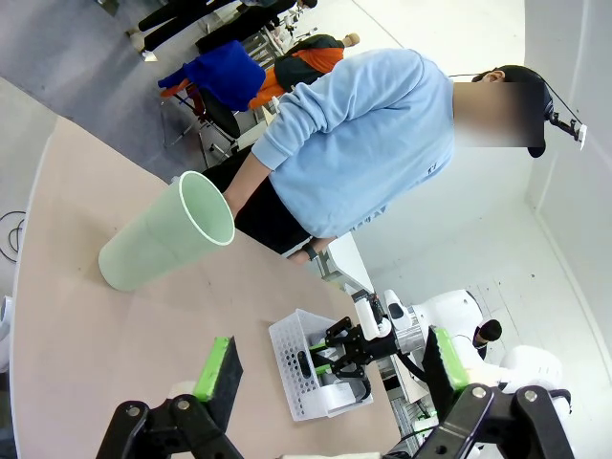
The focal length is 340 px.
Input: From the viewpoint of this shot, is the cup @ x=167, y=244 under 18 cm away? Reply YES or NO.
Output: NO
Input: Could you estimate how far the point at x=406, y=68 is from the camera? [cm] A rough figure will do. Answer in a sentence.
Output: Looking through the camera, the point at x=406, y=68 is about 71 cm away.
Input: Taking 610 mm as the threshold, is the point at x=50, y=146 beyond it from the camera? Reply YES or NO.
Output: NO
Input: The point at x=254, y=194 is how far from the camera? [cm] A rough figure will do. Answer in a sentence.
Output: Seen from the camera, the point at x=254, y=194 lies at a depth of 89 cm.
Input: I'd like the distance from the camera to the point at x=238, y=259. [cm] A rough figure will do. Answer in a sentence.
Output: The point at x=238, y=259 appears at a camera distance of 69 cm.
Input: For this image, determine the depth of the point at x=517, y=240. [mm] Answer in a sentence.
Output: The point at x=517, y=240 is at a depth of 3355 mm.
